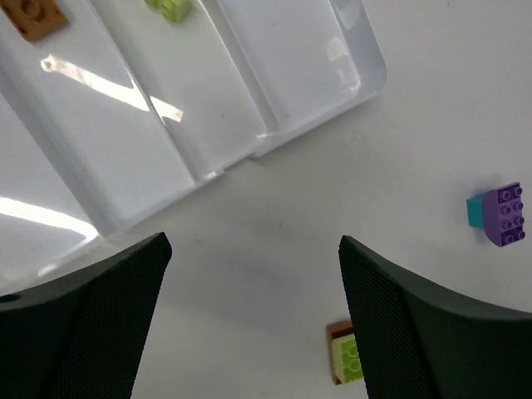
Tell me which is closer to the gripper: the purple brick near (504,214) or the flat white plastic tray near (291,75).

The flat white plastic tray

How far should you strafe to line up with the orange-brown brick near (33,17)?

Left: 15.8 cm

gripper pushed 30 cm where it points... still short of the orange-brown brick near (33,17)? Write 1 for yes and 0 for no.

0

